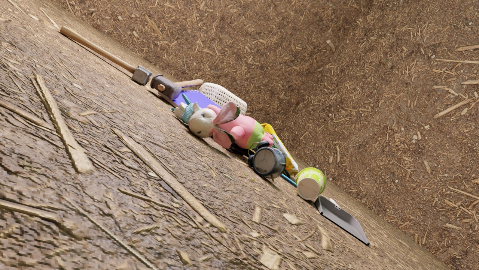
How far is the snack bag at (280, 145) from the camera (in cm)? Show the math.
Opposite edges: (266, 123), (295, 175)
Real size ≈ 23.4 cm
Size in pixels = √((295 − 266)² + (175 − 123)²) = 60 px
Focal length ≈ 340 px
Distance = focal length × real size / size in pixels = 340 × 23.4 / 60 = 132.6 cm
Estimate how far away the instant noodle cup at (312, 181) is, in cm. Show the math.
Opposite edges: (310, 167), (310, 200)
Real size ≈ 10.5 cm
Size in pixels = 200 − 167 = 33 px
Distance = focal length × real size / size in pixels = 340 × 10.5 / 33 = 108.2 cm
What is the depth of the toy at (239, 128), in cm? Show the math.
Opposite edges: (212, 137), (272, 137)
Real size ≈ 18.6 cm
Size in pixels = 272 − 212 = 60 px
Distance = focal length × real size / size in pixels = 340 × 18.6 / 60 = 105.4 cm
